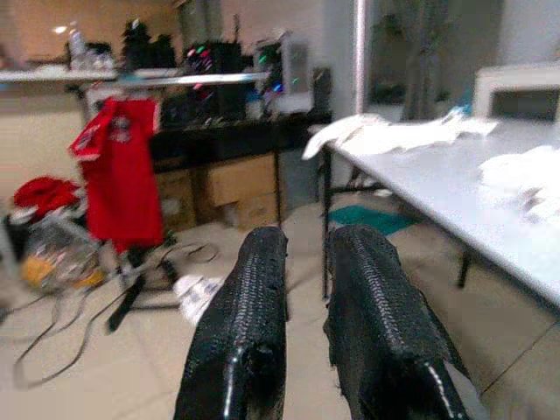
Estimate the camera's range to point (x=391, y=310). I need it in millimetres. Leave out the unit.
Answer: 60
Is point (x=517, y=201) less than 620 mm from the camera? Write 1 for yes and 0 for no.
Answer: 1
Of point (x=514, y=184) and point (x=107, y=116), which is a longer way from the camera?
Answer: point (x=107, y=116)
Please give distance of point (x=391, y=310) from point (x=422, y=205). I need it in millimetres. Leave out the unit.
Answer: 416
